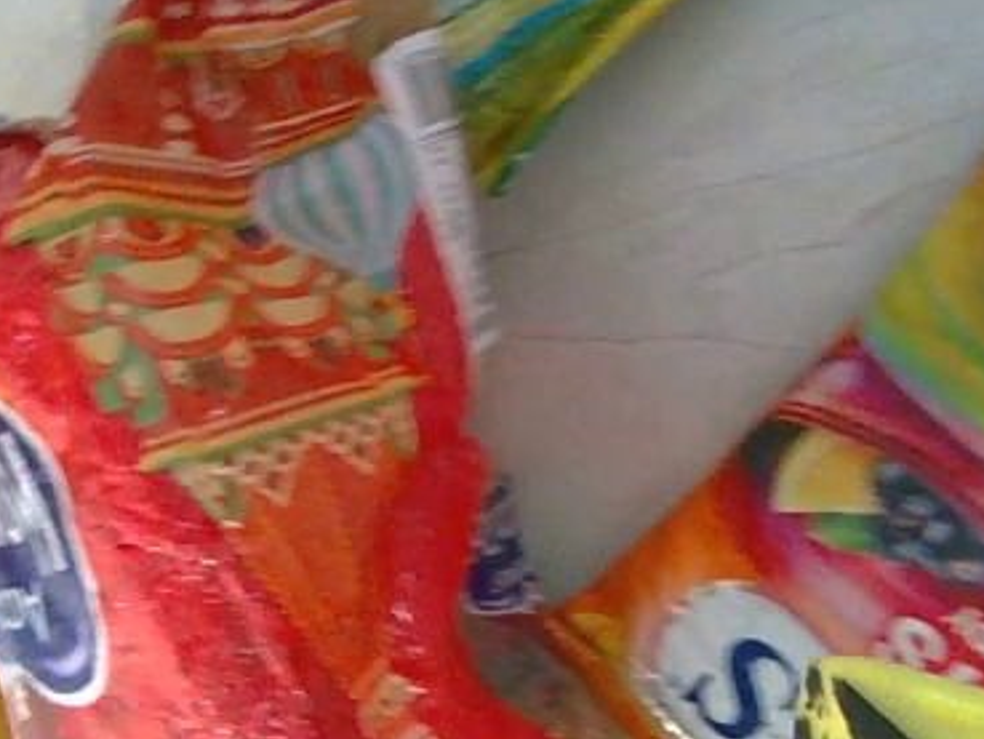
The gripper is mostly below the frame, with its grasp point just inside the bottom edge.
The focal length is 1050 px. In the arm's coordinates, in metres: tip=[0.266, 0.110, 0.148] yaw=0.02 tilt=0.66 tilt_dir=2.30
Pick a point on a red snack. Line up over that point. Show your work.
Red snack: at (156, 374)
Where the gripper would land: (684, 513)
Gap right in the picture ≈ -0.051 m
Gap up in the picture ≈ 0.029 m
Picture right, in the arm's axes = (cos(yaw), sin(yaw)) = (cos(0.02), sin(0.02)) = (1.000, 0.020)
Picture up, in the arm's axes = (-sin(yaw), cos(yaw)) = (-0.020, 1.000)
Move = gap right × picture right + gap up × picture up = -0.051 × (1.000, 0.020) + 0.029 × (-0.020, 1.000) = (-0.052, 0.028) m
Target = tip + move = (0.266, 0.110) + (-0.052, 0.028) = (0.214, 0.138) m
Length of the move = √((-0.052)² + 0.028²) = 0.059 m
Already lined up (within 0.02 m)? 0.059 ≥ 0.02, so no
